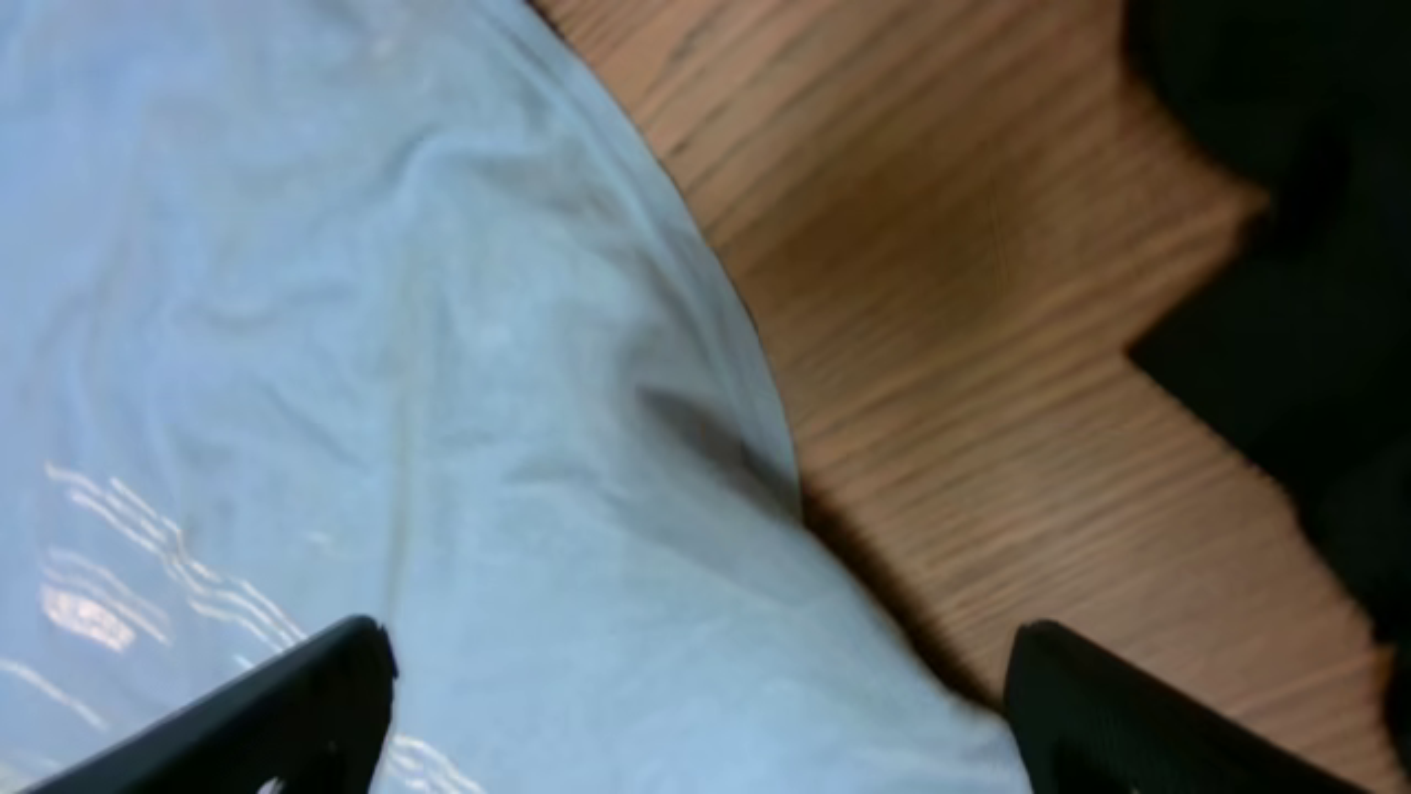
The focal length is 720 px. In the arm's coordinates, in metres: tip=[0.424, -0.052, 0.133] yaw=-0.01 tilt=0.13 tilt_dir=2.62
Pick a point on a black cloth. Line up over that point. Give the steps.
Black cloth: at (1275, 73)
Going straight down, the gripper lands at: (753, 350)
Offset right in the picture ≈ 0.125 m
Offset up in the picture ≈ 0.079 m
Picture right, in the arm's axes = (cos(yaw), sin(yaw)) = (cos(-0.01), sin(-0.01)) = (1.000, -0.010)
Picture up, in the arm's axes = (-sin(yaw), cos(yaw)) = (0.010, 1.000)
Move = offset right * picture right + offset up * picture up = 0.125 * (1.000, -0.010) + 0.079 * (0.010, 1.000) = (0.126, 0.078) m
Goal = tip + move = (0.424, -0.052) + (0.126, 0.078) = (0.550, 0.026) m
Length of the move = sqrt(0.126^2 + 0.078^2) = 0.148 m
Lined up before moving (within 0.02 m)? 0.148 >= 0.02, so no
